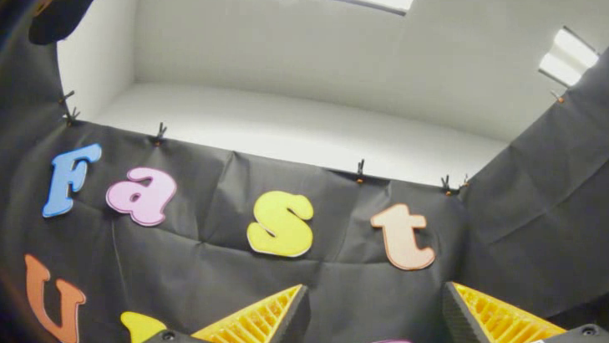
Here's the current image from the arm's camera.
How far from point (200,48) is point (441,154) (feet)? 8.6 feet
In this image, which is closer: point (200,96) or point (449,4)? point (449,4)
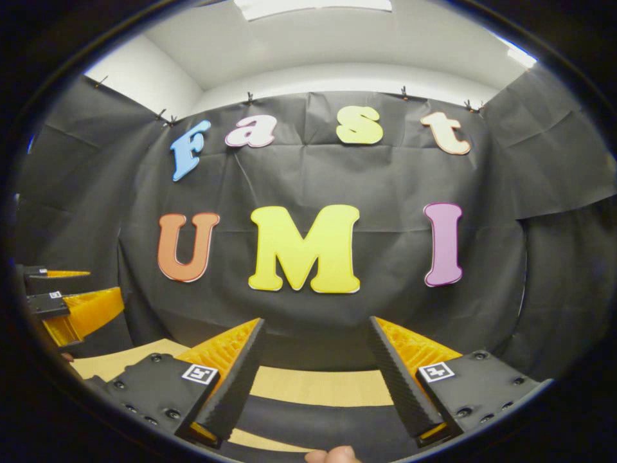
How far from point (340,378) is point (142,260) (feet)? 2.8 feet
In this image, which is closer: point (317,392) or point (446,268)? point (317,392)
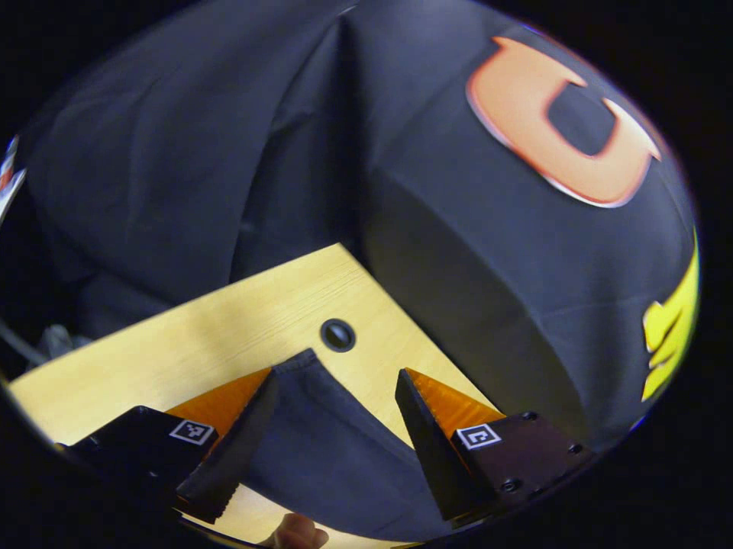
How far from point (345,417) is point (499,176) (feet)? 1.4 feet
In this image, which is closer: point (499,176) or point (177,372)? point (177,372)
